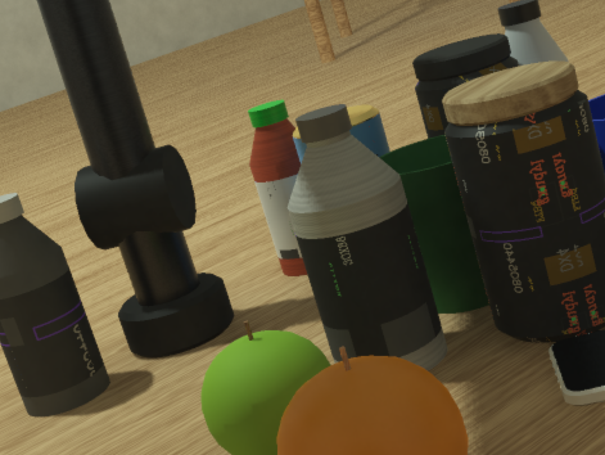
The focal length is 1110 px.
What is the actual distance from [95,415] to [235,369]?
20.2 cm

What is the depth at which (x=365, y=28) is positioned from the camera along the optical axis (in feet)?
8.48

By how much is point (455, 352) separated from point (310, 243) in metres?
0.11

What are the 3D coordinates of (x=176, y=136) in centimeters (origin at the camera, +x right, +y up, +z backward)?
(-20.5, 14.7, -180.8)

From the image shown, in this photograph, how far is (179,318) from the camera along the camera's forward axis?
78.5 centimetres

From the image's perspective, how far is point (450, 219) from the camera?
685mm

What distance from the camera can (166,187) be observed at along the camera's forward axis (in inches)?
30.17

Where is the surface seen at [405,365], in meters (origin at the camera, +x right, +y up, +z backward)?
(0.044, -0.059, -0.475)

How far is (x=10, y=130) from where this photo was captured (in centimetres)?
269.8

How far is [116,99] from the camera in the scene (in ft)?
2.52

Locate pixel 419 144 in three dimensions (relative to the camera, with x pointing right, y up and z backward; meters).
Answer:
(0.079, 0.056, -0.754)

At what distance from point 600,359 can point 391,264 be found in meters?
0.12

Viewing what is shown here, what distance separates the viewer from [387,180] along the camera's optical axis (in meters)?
0.62

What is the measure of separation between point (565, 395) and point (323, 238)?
0.518ft

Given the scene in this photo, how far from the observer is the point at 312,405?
462mm

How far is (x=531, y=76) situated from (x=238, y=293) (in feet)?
1.18

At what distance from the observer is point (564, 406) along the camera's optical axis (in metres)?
0.55
